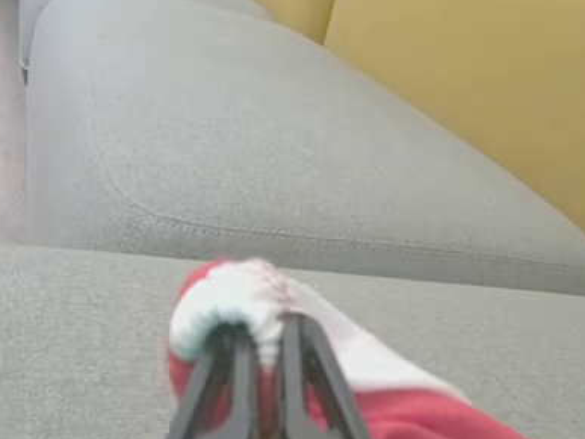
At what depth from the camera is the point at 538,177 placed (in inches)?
39.07

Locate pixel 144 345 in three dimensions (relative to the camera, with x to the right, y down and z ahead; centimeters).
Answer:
(-6.7, 5.7, 32.9)

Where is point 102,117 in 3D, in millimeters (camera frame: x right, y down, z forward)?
(-197, -105, 770)

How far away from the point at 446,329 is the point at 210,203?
269 mm

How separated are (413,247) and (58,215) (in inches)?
13.03

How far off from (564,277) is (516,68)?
0.416m

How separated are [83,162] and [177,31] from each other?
0.531 m

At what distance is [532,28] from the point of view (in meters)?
1.062

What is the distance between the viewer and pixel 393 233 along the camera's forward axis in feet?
2.241

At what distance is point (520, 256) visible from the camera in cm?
73.8

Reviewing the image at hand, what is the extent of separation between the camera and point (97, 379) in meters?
0.296

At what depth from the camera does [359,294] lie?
0.442 m

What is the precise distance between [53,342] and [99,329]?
2.4 cm

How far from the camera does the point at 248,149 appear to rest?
72.6 centimetres

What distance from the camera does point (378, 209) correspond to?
0.699 metres

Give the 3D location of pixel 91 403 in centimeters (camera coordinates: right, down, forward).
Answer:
(-7.8, 7.1, 28.0)

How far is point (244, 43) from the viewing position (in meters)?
1.223
